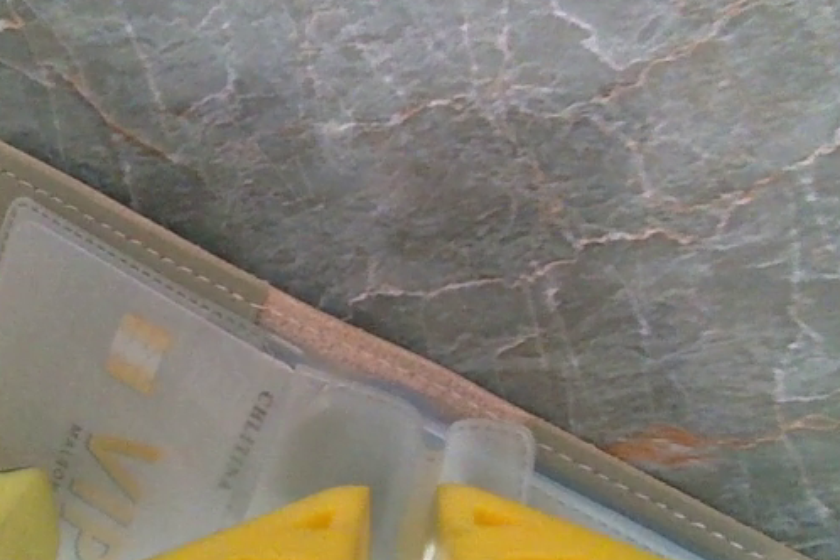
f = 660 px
* **the card holder at [102, 355] L/R:** left
